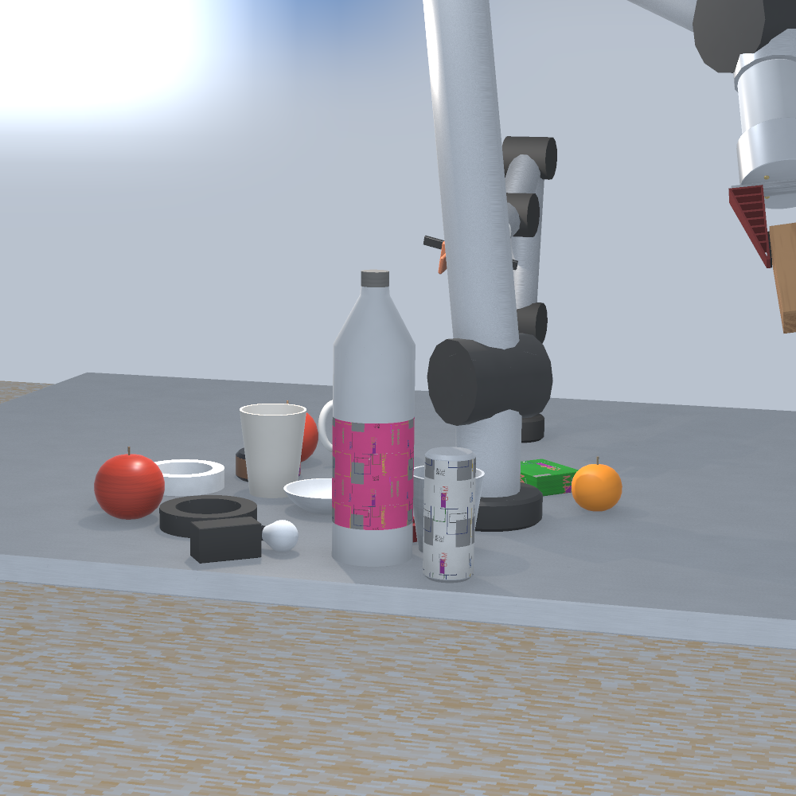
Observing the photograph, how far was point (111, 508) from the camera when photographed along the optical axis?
197.1 centimetres

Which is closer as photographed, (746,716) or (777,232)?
(777,232)

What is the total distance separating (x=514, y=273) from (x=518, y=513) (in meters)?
0.583

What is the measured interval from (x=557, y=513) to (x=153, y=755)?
52.26 inches

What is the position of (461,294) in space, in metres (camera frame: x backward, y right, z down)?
(-1.967, 0.073, -0.119)

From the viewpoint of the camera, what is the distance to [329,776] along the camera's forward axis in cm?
301.7

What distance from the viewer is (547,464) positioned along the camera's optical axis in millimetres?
2207

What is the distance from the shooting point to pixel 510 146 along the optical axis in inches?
96.29

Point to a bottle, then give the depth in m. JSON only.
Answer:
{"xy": [373, 431], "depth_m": 1.787}

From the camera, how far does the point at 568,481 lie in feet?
7.093

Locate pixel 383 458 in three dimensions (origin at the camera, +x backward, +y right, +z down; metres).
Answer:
(-1.793, -0.016, 0.063)

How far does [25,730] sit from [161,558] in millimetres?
1523

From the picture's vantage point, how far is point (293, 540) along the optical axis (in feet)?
6.078

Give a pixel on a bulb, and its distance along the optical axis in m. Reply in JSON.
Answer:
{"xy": [280, 536], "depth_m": 1.847}

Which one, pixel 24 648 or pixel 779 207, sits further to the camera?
pixel 24 648

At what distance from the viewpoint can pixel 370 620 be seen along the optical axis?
3920mm

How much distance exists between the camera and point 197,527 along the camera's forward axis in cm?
181.5

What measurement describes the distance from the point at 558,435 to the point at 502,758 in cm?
83.1

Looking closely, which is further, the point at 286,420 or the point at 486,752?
the point at 486,752
